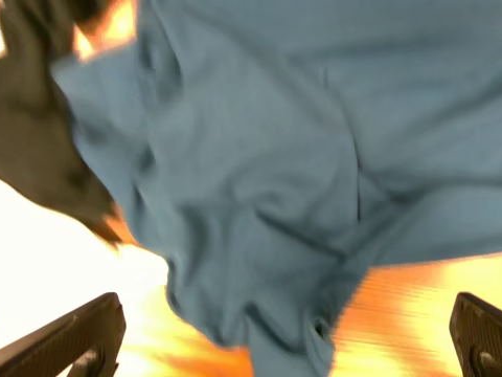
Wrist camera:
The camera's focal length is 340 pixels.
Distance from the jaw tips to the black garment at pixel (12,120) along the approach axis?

about 19.3 cm

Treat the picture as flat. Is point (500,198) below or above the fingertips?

above

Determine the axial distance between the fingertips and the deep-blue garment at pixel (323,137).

about 27.0 cm

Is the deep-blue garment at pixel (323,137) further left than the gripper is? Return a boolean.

false

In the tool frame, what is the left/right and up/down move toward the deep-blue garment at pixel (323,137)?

right: 3.5 cm and down: 3.5 cm

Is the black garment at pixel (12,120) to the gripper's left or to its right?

left

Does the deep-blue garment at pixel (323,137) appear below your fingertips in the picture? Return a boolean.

false

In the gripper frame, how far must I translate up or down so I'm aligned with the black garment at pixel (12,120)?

up: 0.3 cm

